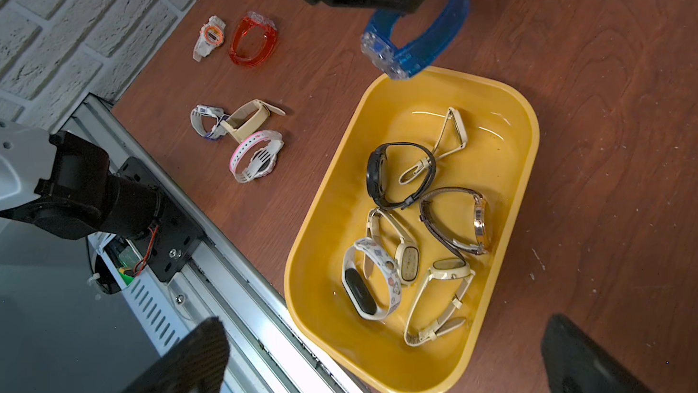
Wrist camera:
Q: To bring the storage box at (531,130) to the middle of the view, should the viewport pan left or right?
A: right
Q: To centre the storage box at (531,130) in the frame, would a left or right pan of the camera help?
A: right
